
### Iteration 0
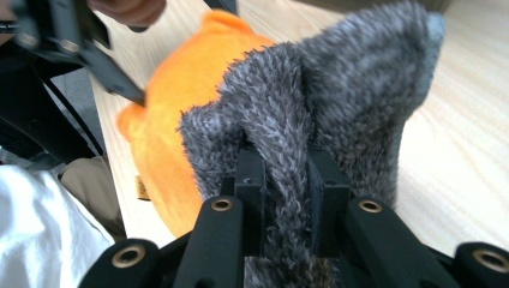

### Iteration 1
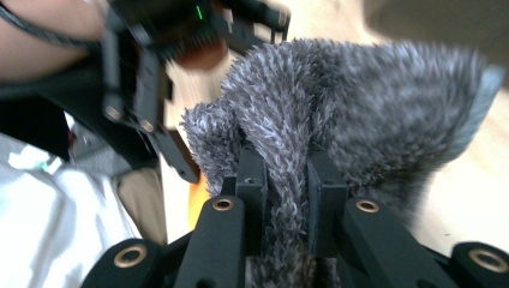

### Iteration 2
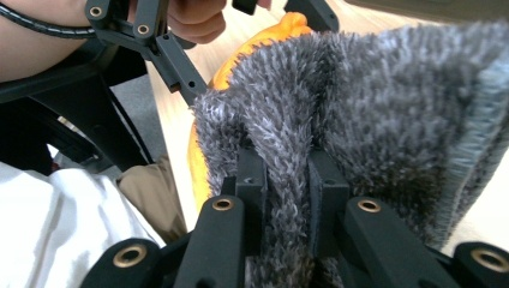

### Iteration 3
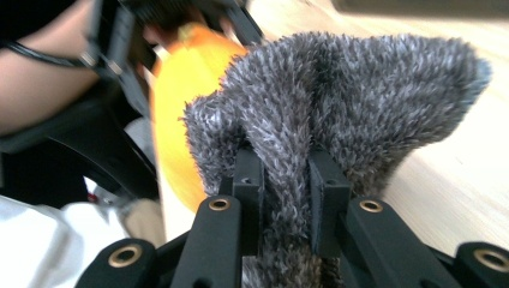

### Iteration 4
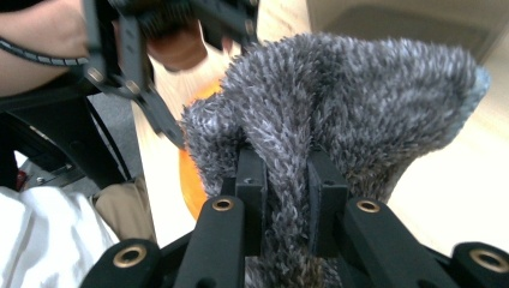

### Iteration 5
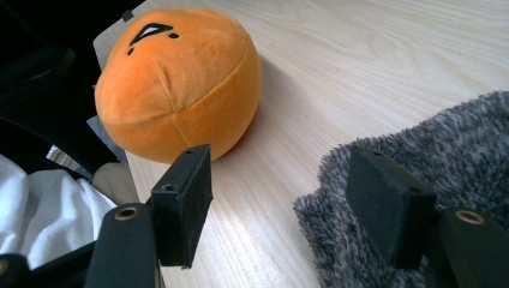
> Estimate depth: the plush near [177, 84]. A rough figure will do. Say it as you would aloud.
Sixteen centimetres.
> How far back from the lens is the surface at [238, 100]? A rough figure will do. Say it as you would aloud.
Eighteen centimetres.
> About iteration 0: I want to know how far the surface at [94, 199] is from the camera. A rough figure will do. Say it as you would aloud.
Thirty-three centimetres.
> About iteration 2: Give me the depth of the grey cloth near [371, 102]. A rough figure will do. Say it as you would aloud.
Seven centimetres.
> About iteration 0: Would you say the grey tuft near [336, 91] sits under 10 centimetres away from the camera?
Yes.
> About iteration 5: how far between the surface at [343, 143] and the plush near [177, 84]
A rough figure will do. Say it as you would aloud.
Twelve centimetres.
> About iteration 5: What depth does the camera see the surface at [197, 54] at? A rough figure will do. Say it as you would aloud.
Sixteen centimetres.
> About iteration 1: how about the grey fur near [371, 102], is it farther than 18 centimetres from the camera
No.
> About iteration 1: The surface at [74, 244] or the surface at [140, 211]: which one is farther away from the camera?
The surface at [140, 211].
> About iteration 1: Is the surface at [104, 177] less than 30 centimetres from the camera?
No.
